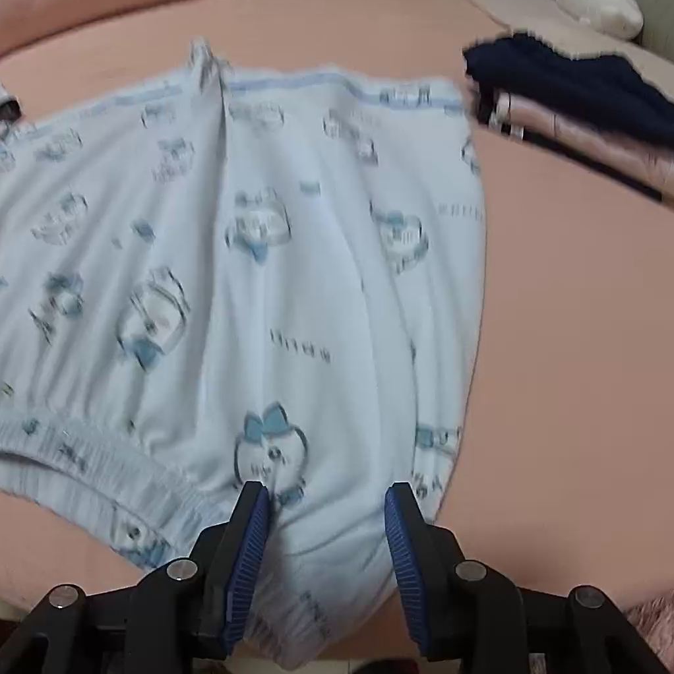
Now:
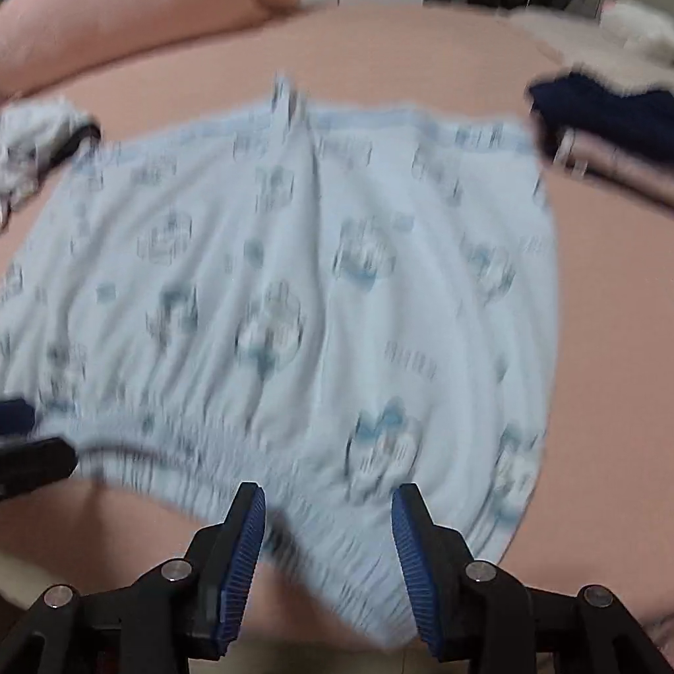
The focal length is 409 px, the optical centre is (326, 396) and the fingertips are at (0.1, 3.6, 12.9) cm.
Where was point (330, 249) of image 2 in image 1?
[224, 223]
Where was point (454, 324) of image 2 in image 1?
[357, 302]
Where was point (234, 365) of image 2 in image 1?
[115, 359]
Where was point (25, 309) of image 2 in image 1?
out of view
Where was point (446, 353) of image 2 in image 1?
[346, 337]
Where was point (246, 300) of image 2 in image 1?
[130, 285]
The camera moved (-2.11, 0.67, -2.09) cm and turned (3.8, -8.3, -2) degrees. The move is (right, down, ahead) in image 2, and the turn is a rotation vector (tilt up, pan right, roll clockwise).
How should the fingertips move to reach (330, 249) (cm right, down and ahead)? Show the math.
In image 1: (224, 223)
Lens distortion: too large to triangulate
Depth ≈ 20.1 cm
Right of the camera ≈ 0.2 cm
Down from the camera ≈ -7.6 cm
From the fingertips = (right, down, depth) - fingertips = (0.2, -7.6, 20.1) - (0.1, 3.6, 12.9) = (0.1, -11.2, 7.2) cm
If I closed now, would that point be between the fingertips? no
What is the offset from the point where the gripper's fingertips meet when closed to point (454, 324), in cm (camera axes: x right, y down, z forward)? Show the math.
In image 1: (357, 302)
Lens distortion: too large to triangulate
Depth ≈ 17.4 cm
Right of the camera ≈ 5.7 cm
Down from the camera ≈ -3.2 cm
From the fingertips = (right, down, depth) - fingertips = (5.7, -3.2, 17.4) - (0.1, 3.6, 12.9) = (5.6, -6.8, 4.5) cm
If I closed now, would that point be between the fingertips? no
